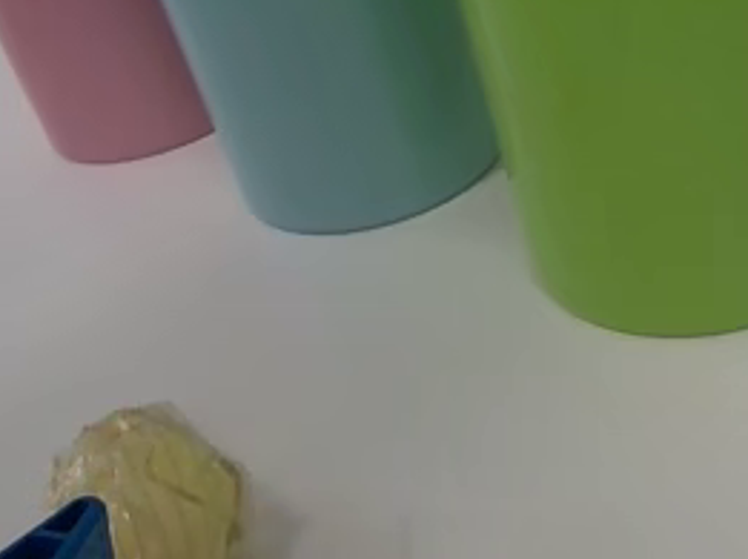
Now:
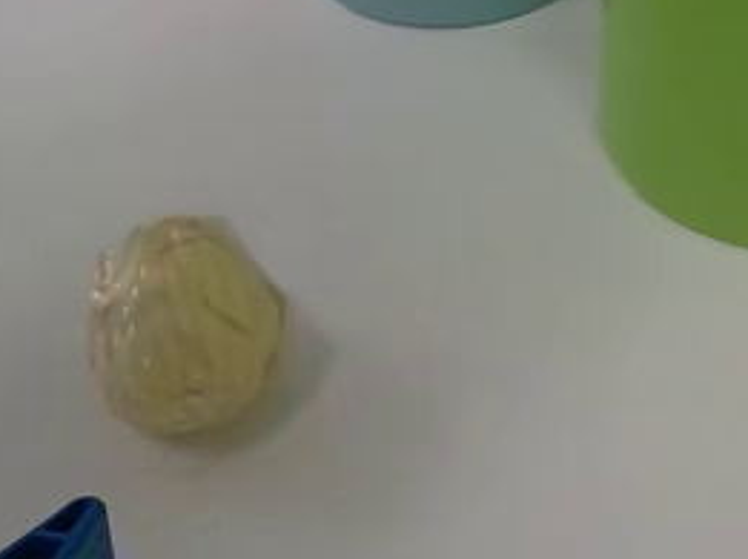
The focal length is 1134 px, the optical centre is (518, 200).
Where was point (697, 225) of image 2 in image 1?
[635, 330]
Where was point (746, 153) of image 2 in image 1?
[651, 241]
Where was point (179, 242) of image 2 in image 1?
[126, 430]
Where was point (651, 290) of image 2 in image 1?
[601, 398]
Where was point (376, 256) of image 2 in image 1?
[335, 429]
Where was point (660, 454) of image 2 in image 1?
[630, 539]
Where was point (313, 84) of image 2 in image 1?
[263, 301]
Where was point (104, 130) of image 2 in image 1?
[73, 382]
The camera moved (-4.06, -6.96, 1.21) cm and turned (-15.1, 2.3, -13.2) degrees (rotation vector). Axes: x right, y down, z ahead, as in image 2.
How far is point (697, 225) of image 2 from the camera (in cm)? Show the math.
Match in image 1: (635, 330)
Lens distortion: small
Corrected for the turn = (635, 330) rotated by (15.1, -2.3, 13.2) degrees = (591, 50)
Parallax in y = 50 − 225 = -175 px
Pixels from centre = 50 − 200 = -150 px
Depth = (focal length × move down − pixels from centre × move ahead) / parallax = (1134 × (-6.96) − (-150) × 1.21) / (-175) = (-7892.64 − (-181.5)) / (-175) = -7711.14 / (-175) = 44.1 cm
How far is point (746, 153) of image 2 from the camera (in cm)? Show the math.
Match in image 1: (651, 241)
Lens distortion: small
Corrected for the turn = (651, 241) rotated by (15.1, -2.3, 13.2) degrees = (629, -34)
Parallax in y = -34 − 153 = -187 px
Pixels from centre = -34 − 200 = -234 px
Depth = (focal length × move down − pixels from centre × move ahead) / parallax = (1134 × (-6.96) − (-234) × 1.21) / (-187) = (-7892.64 − (-283.14)) / (-187) = -7609.5 / (-187) = 40.7 cm
